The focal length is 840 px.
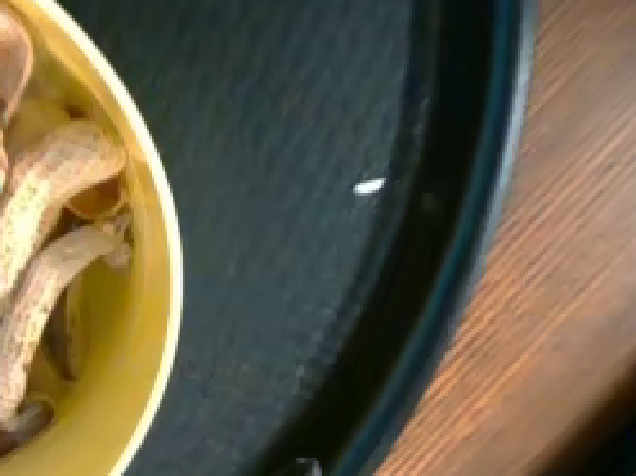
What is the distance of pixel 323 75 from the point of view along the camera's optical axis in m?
0.186

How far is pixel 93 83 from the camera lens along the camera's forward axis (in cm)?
15.5

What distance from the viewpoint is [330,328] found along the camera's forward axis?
19.8 centimetres

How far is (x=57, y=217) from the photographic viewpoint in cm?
17.0

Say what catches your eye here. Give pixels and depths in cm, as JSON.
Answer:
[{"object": "round black tray", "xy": [351, 78], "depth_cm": 18.7}]

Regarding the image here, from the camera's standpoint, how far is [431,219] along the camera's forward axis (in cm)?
18.9

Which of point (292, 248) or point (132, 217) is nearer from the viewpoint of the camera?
point (132, 217)

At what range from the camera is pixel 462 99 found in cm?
18.1

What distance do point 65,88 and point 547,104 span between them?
0.341 ft

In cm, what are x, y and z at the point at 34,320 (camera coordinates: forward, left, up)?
(16.6, 5.0, -1.5)

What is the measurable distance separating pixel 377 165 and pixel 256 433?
0.222 ft

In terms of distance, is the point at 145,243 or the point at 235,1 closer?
the point at 145,243

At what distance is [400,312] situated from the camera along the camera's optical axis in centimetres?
19.1

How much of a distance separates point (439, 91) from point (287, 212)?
0.142ft

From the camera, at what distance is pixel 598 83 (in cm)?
19.4

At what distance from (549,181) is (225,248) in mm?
77

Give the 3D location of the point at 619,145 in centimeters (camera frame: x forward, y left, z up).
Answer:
(19.7, -7.4, 2.3)
